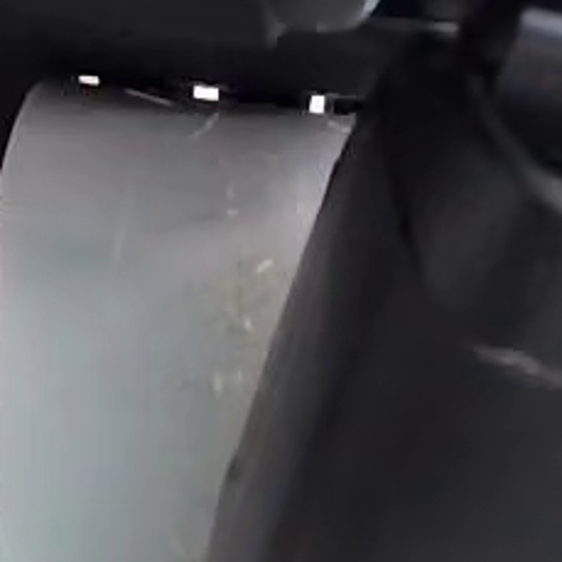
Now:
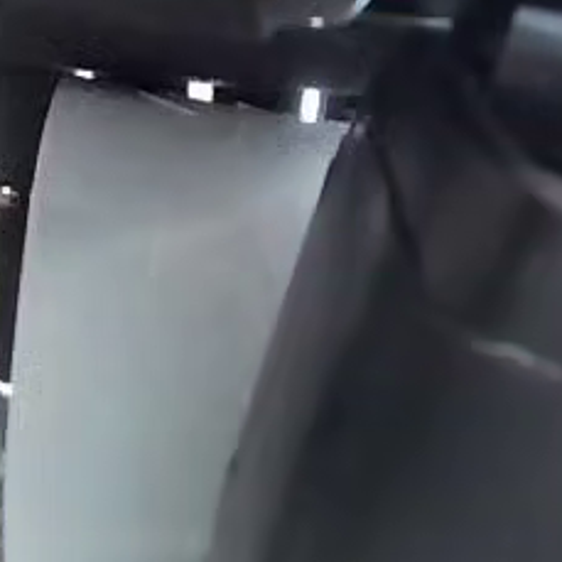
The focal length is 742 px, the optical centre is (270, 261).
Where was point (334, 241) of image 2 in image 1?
on the gripper
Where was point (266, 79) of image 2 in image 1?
on the gripper
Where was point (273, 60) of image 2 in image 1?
on the gripper
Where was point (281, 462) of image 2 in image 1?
on the gripper
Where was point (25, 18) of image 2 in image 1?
on the gripper
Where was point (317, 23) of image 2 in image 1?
on the gripper
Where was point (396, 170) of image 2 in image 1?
on the gripper
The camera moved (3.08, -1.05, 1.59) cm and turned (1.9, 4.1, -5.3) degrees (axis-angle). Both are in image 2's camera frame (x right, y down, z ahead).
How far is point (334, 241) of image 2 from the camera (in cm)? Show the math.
Same point in image 1: it moves with the camera, so can't triangulate
Depth ≈ 6.4 cm
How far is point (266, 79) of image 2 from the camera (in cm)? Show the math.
Same point in image 1: it moves with the camera, so can't triangulate
Depth ≈ 8.2 cm
